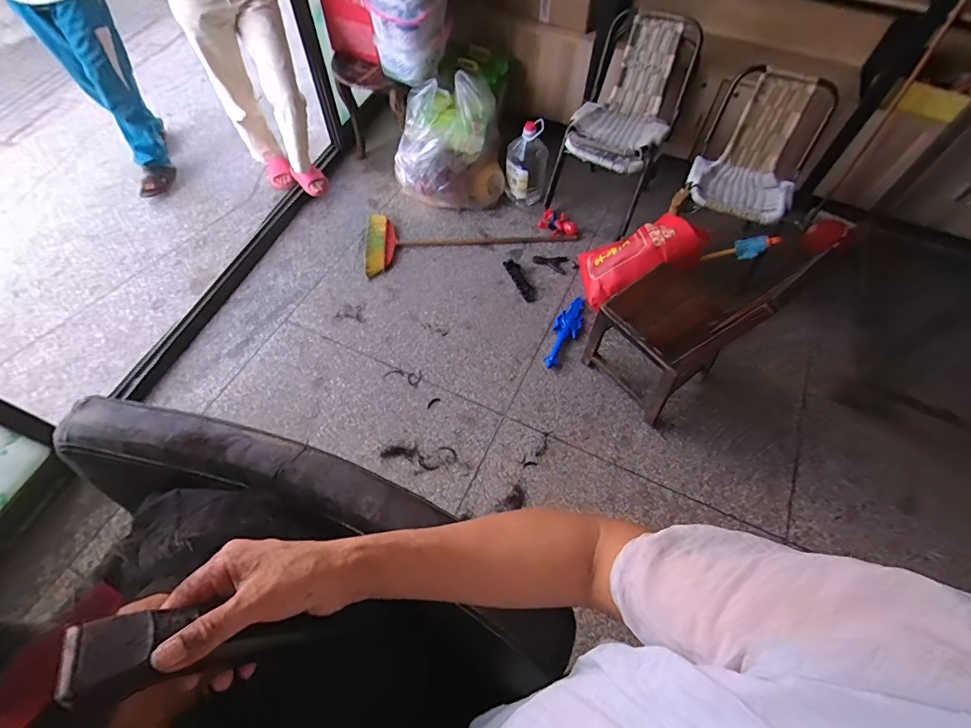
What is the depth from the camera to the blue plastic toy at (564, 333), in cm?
165.1
